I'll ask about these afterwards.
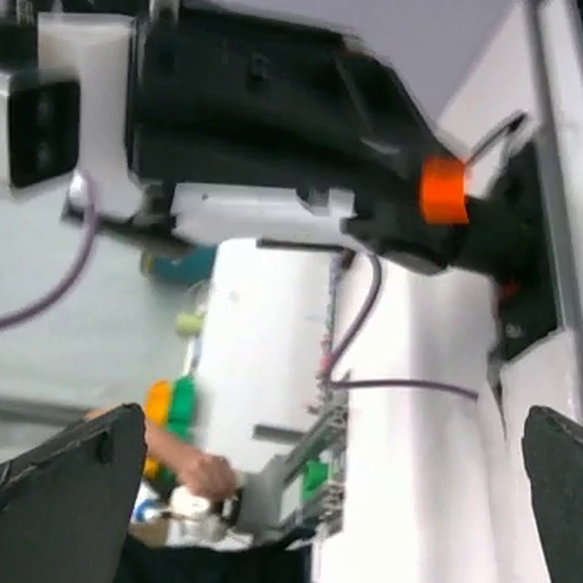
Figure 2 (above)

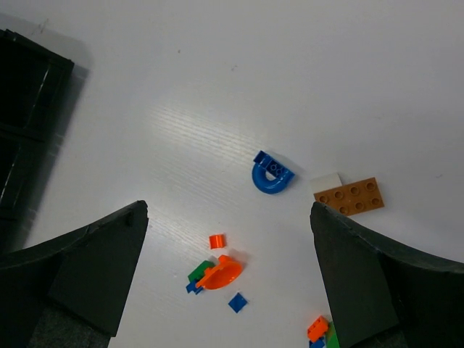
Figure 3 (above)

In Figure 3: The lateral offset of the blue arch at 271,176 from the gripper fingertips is 44 millimeters right.
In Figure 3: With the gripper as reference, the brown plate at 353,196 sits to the right.
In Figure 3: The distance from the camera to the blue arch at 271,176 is 337 millimeters.
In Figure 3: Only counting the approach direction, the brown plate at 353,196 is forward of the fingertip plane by 86 millimeters.
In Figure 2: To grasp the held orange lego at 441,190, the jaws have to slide right.
